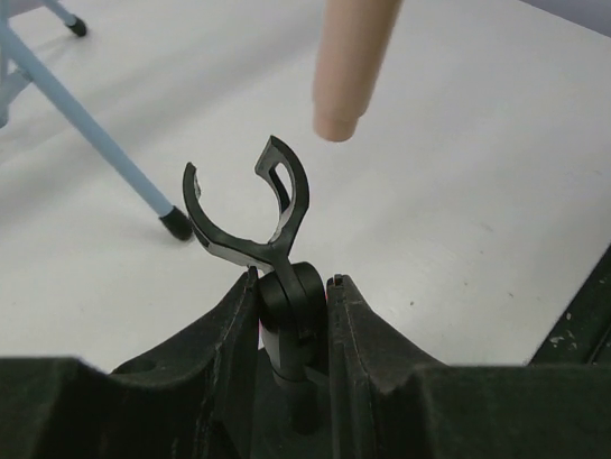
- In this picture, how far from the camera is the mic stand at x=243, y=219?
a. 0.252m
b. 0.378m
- b
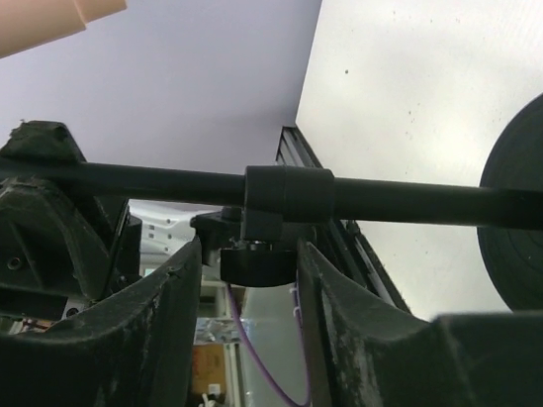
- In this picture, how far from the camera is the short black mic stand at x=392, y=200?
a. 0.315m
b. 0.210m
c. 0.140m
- c
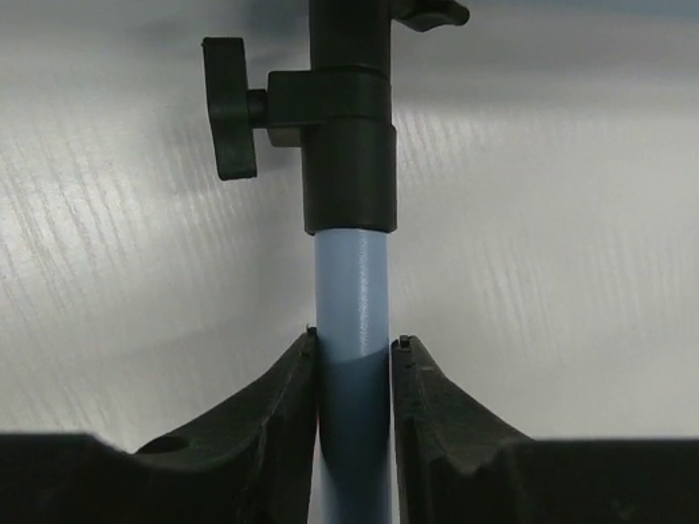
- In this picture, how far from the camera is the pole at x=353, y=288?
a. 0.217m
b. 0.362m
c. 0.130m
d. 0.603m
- c
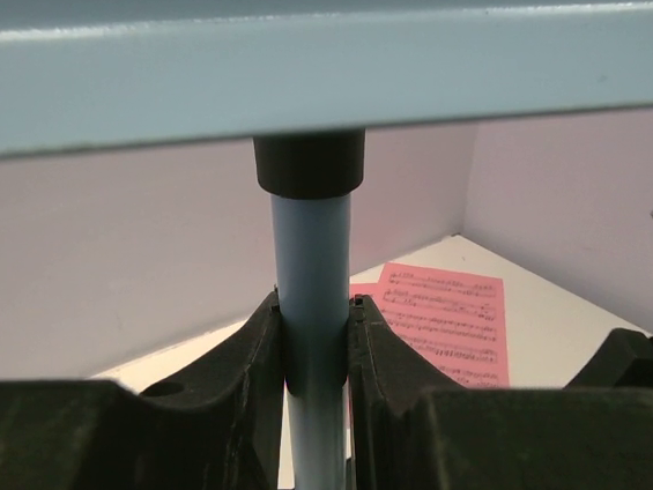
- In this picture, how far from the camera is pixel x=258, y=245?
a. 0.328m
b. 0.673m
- b
